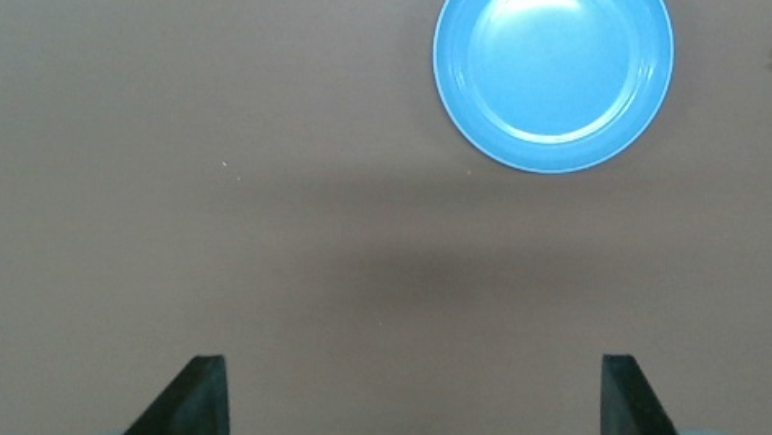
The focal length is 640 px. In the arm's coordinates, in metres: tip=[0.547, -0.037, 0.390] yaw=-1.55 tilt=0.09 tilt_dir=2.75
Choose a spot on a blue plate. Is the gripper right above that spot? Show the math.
Blue plate: at (555, 33)
Going straight down, the gripper lands at: (459, 130)
Gap right in the image ≈ 0.081 m
Gap up in the image ≈ 0.078 m
Image right, in the arm's axes = (cos(yaw), sin(yaw)) = (cos(-1.55), sin(-1.55)) = (0.021, -1.000)
Image up, in the arm's axes = (-sin(yaw), cos(yaw)) = (1.000, 0.021)
Move = gap right × image right + gap up × image up = 0.081 × (0.021, -1.000) + 0.078 × (1.000, 0.021) = (0.080, -0.079) m
Target = tip + move = (0.547, -0.037) + (0.080, -0.079) = (0.627, -0.116) m
Length of the move = √(0.080² + (-0.079)²) = 0.112 m
Lined up (within 0.02 m)? 0.112 ≥ 0.02, so no
